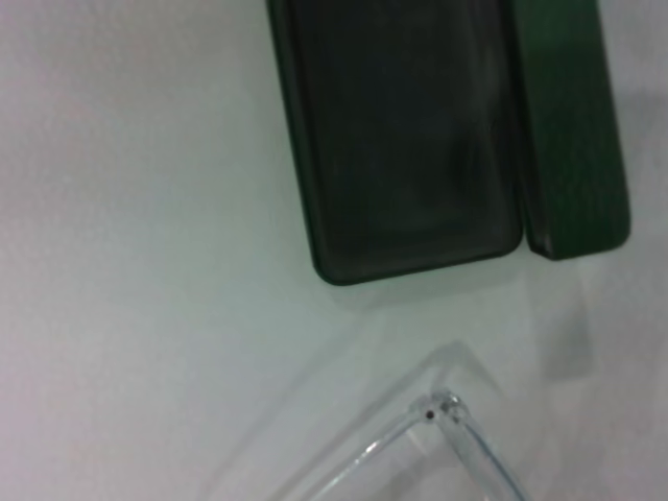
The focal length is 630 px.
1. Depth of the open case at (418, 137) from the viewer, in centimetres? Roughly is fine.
20cm, roughly.
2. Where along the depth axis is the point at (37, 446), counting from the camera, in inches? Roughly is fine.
That's 8in.
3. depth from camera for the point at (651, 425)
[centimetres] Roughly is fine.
That's 21cm.
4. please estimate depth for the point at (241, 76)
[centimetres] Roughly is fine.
Maybe 20cm.
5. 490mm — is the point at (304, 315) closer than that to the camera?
yep
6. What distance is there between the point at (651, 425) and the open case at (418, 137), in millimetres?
My estimate is 125mm.
